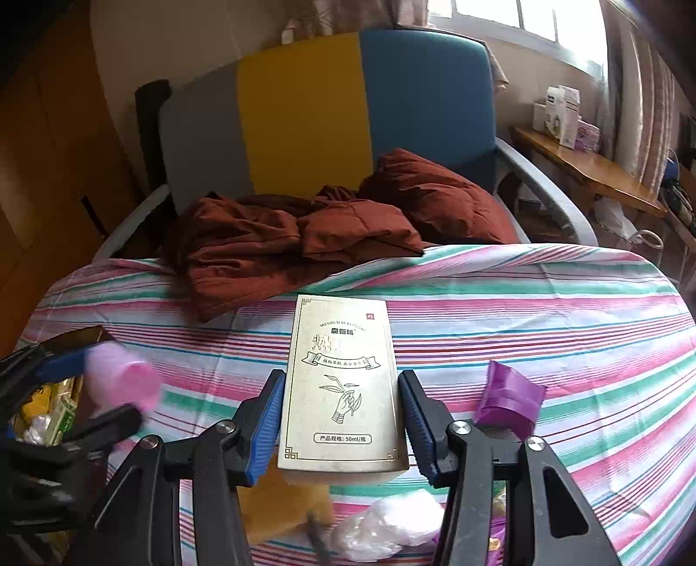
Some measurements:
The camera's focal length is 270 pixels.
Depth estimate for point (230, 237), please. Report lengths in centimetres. The camera is 26.9 centimetres from point (230, 237).
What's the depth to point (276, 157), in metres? I'd estimate 0.701 metres.
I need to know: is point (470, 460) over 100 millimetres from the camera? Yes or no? No
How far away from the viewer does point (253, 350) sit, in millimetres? Around 238 millimetres.
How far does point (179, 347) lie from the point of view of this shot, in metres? Approximately 0.247 metres.
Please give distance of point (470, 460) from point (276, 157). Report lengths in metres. It's about 0.836 metres.
